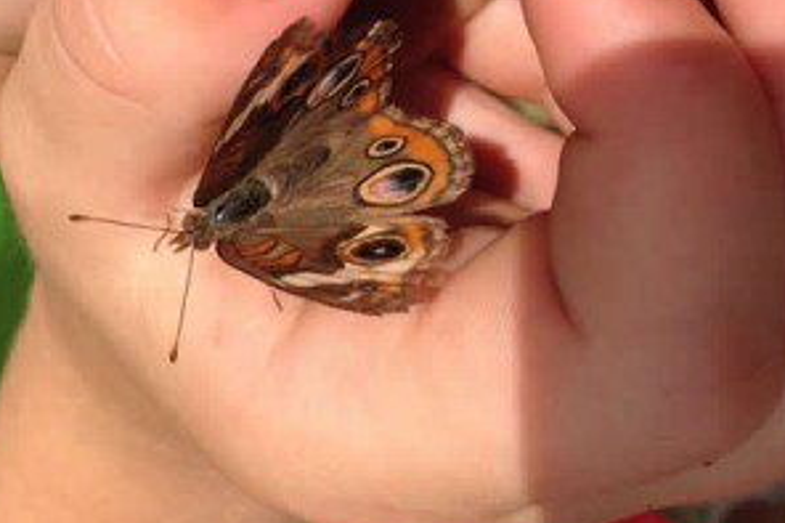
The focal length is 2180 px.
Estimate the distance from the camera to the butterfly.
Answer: 29.6 centimetres
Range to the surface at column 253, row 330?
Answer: 30.3 centimetres
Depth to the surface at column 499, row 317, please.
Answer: 27.7 centimetres
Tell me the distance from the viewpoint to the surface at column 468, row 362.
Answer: 27.9 centimetres
